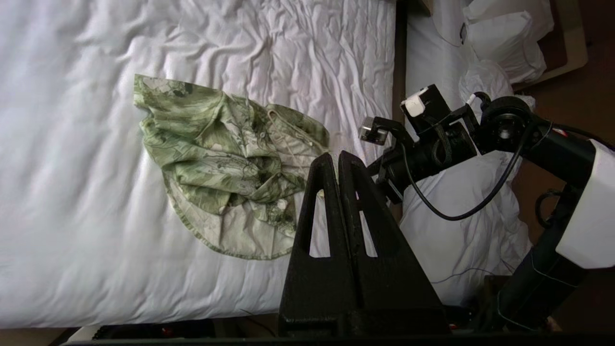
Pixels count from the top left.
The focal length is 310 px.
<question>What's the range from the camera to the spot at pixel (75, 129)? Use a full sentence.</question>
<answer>The spot at pixel (75, 129) sits 18.3 in from the camera.</answer>
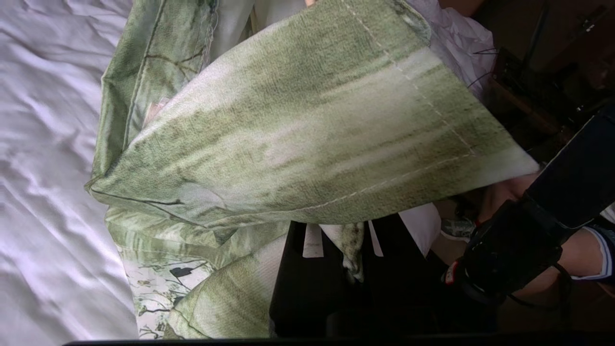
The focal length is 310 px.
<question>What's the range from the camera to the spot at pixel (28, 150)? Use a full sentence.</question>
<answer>The spot at pixel (28, 150) sits 15.1 in from the camera.</answer>
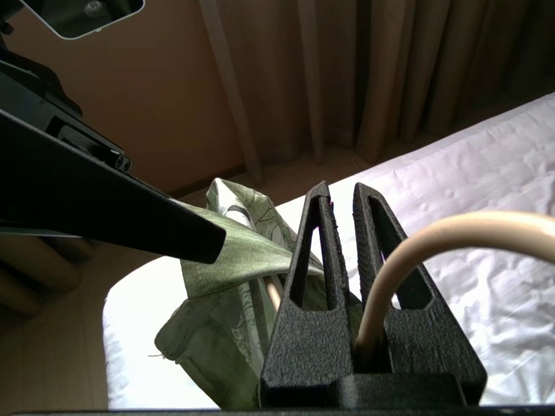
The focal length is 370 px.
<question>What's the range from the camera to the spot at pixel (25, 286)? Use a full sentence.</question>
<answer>The spot at pixel (25, 286) sits 53.6 in from the camera.</answer>
